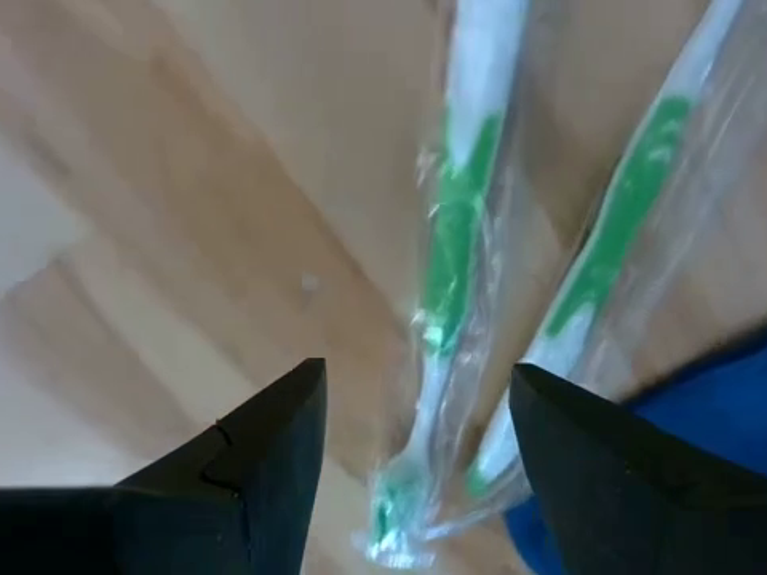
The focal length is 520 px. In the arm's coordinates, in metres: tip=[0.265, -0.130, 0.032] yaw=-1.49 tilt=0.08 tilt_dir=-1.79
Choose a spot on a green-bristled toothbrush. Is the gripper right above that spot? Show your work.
Green-bristled toothbrush: pixel (647, 160)
Where the gripper would land: (405, 327)
Gap right in the image ≈ 0.056 m
Gap up in the image ≈ 0.043 m
Image right, in the arm's axes = (cos(yaw), sin(yaw)) = (cos(-1.49), sin(-1.49)) = (0.081, -0.997)
Image up, in the arm's axes = (-sin(yaw), cos(yaw)) = (0.997, 0.081)
Move = gap right × image right + gap up × image up = 0.056 × (0.081, -0.997) + 0.043 × (0.997, 0.081) = (0.047, -0.052) m
Target = tip + move = (0.265, -0.130) + (0.047, -0.052) = (0.312, -0.182) m
Distance to move = √(0.047² + (-0.052)²) = 0.070 m
Lined up (within 0.02 m)? 0.070 ≥ 0.02, so no
